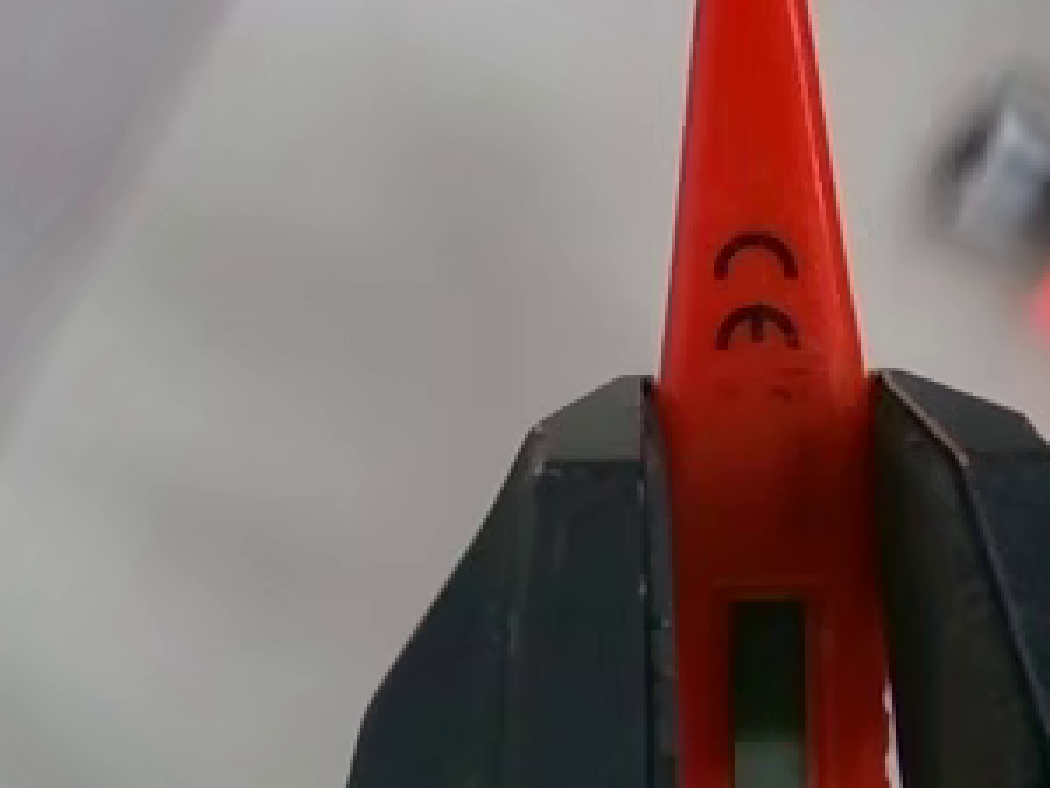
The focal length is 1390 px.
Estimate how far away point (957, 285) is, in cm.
16.5
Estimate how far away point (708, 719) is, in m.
0.093
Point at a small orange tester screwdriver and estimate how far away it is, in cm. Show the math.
Pixel: (764, 383)
Opposite edges: (662, 372), (862, 368)
Size in pixels = √((862 − 662)² + (372 − 368)²) = 200 px
Physical size ≈ 1.4 cm
Depth = focal length × physical size ÷ size in pixels = 1390 × 1.4 ÷ 200 = 9.7 cm
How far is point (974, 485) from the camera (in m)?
0.079
